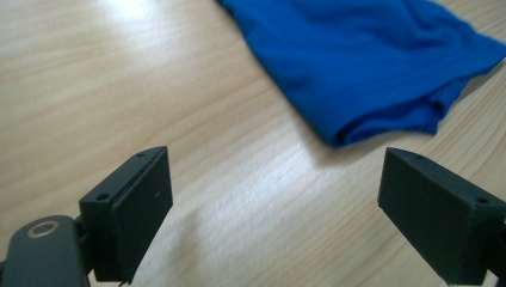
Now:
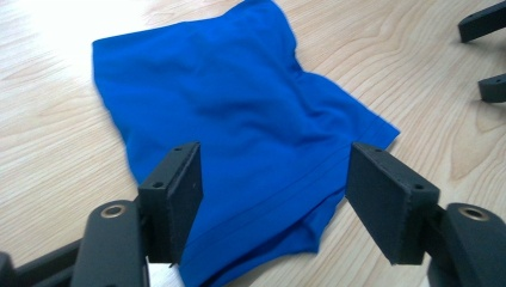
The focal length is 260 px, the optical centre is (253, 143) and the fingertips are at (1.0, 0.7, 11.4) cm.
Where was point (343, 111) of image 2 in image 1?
[452, 28]
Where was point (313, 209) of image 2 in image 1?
[439, 89]
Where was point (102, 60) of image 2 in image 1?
out of view
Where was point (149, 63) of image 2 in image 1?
out of view
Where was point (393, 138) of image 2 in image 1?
[500, 59]
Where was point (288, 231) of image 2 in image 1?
[413, 104]
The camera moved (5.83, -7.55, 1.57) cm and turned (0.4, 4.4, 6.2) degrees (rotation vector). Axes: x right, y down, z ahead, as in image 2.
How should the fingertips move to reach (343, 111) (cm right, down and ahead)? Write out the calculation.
Same point in image 1: (452, 28)
Lens distortion: small
With the camera's turn undone = (452, 28) rotated by (-0.4, -4.4, -6.2) degrees = (409, 17)
Disparity in y = 17 - 111 = -94 px
Pixels from centre = 17 - 143 = -126 px
Depth = (focal length · move down - pixels from centre · move ahead) / disparity = (260 · (-7.55) - (-126) · 1.57) / (-94) = (-1963 - (-197.82)) / (-94) = -1765.18 / (-94) = 18.8 cm
Right of the camera = (x - centre x) · depth / focal length = (343 - 253) · 18.8 / 260 = 6.5 cm
Down from the camera = (y - centre y) · depth / focal length = (111 - 143) · 18.8 / 260 = -2.3 cm
From the fingertips = (right, down, depth) - fingertips = (6.5, -2.3, 18.8) - (1.0, 0.7, 11.4) = (5.5, -3.0, 7.4) cm
Is that point where the fingertips would close? no
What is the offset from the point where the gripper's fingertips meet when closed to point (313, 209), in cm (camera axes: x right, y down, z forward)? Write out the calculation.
Same point in image 1: (439, 89)
Lens distortion: small
With the camera's turn undone = (439, 89) rotated by (-0.4, -4.4, -6.2) degrees = (404, 76)
Disparity in y = 76 - 209 = -133 px
Pixels from centre = 76 - 143 = -67 px
Depth = (focal length · move down - pixels from centre · move ahead) / disparity = (260 · (-7.55) - (-67) · 1.57) / (-133) = (-1963 - (-105.19)) / (-133) = -1857.81 / (-133) = 14.0 cm
Right of the camera = (x - centre x) · depth / focal length = (313 - 253) · 14.0 / 260 = 3.2 cm
Down from the camera = (y - centre y) · depth / focal length = (209 - 143) · 14.0 / 260 = 3.6 cm
From the fingertips = (right, down, depth) - fingertips = (3.2, 3.6, 14.0) - (1.0, 0.7, 11.4) = (2.2, 2.9, 2.6) cm
Is that point where the fingertips would close? no
